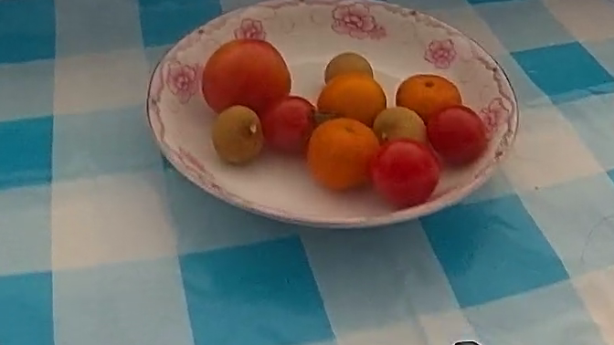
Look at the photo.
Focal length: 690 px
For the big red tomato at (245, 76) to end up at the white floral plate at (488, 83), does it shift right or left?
right
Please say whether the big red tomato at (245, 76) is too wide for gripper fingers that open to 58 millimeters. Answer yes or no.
no
